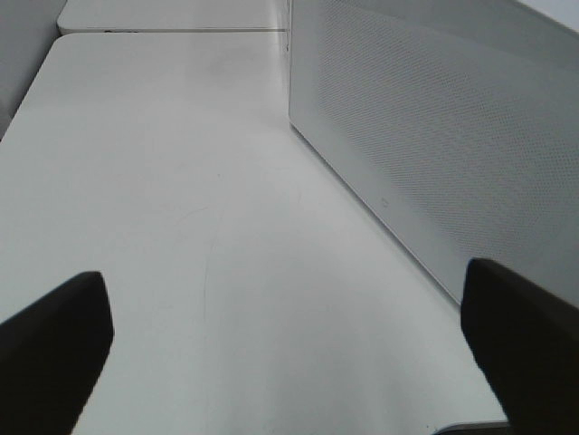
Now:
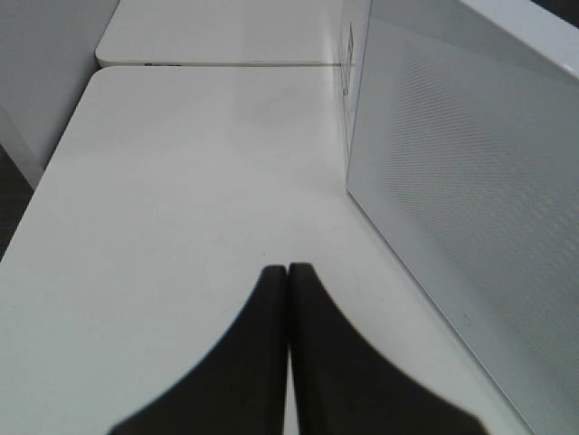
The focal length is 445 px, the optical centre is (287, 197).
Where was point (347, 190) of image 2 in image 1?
[291, 124]
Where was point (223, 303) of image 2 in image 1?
[182, 213]
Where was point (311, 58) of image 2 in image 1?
[258, 25]
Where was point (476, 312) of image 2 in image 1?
[392, 196]
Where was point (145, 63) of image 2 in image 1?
[104, 30]
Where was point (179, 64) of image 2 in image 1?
[137, 32]
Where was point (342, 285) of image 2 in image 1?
[286, 195]
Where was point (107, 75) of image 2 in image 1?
[68, 41]
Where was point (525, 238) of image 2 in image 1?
[415, 109]
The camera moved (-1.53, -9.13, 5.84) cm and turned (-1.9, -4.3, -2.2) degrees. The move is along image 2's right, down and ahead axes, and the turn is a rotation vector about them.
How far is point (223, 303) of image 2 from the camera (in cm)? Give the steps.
In image 1: (182, 213)
Lens distortion: small
Without the rotation = (182, 213) rotated by (1.9, 4.3, 2.2) degrees = (217, 195)
Disparity in y = 195 − 303 = -108 px
Pixels from centre = 195 − 197 = -2 px
Depth = (focal length × move down − pixels from centre × move ahead) ÷ disparity = (445 × (-9.13) − (-2) × 5.84) ÷ (-108) = (-4062.85 − (-11.68)) ÷ (-108) = -4051.17 ÷ (-108) = 37.5 cm
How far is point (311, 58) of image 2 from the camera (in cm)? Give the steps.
In image 1: (258, 25)
Lens distortion: small
Without the rotation = (258, 25) rotated by (1.9, 4.3, 2.2) degrees = (298, 8)
Disparity in y = 8 − 58 = -50 px
Pixels from centre = 8 − 197 = -189 px
Depth = (focal length × move down − pixels from centre × move ahead) ÷ disparity = (445 × (-9.13) − (-189) × 5.84) ÷ (-50) = (-4062.85 − (-1103.76)) ÷ (-50) = -2959.09 ÷ (-50) = 59.2 cm
